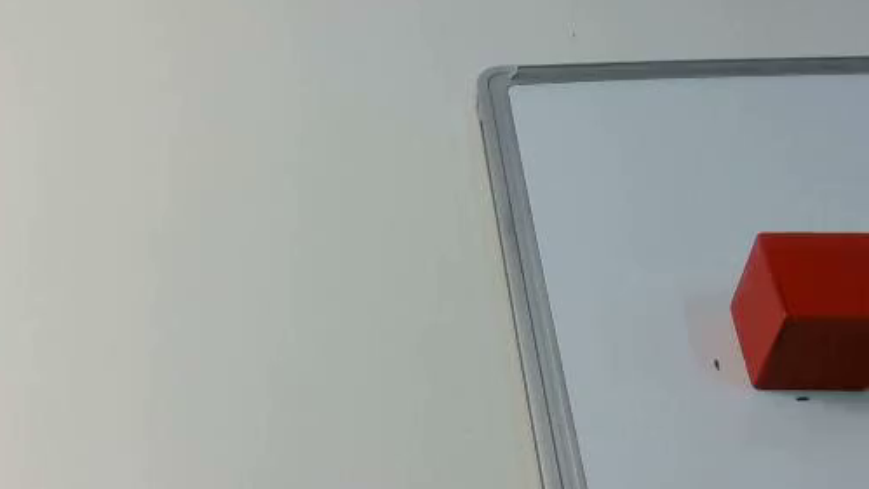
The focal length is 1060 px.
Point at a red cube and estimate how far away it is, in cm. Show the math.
Position in the image: (801, 301)
Edge pixels: (800, 234), (800, 388)
Size in the image = 388 − 234 = 154 px
Real size ≈ 6.8 cm
Depth = focal length × real size ÷ size in the image = 1060 × 6.8 ÷ 154 = 46.8 cm
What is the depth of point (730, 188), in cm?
56.9
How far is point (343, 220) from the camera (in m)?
0.57
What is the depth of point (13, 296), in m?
0.54
